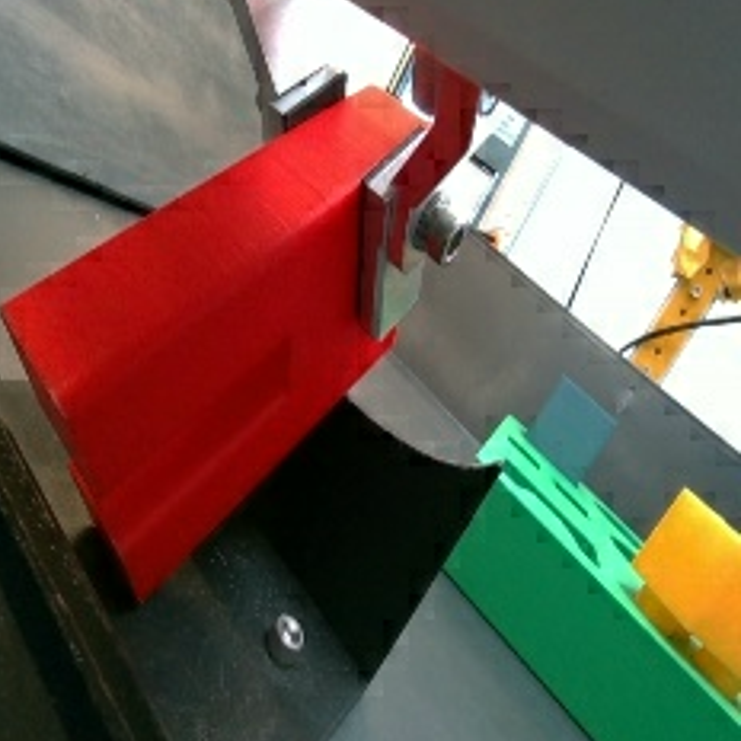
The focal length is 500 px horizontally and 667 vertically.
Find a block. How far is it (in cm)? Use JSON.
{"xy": [206, 365], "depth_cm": 10.1}
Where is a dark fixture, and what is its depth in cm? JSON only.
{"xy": [333, 570], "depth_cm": 16.5}
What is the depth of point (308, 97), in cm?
12.6
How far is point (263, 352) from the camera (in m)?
0.114
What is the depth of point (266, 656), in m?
0.140
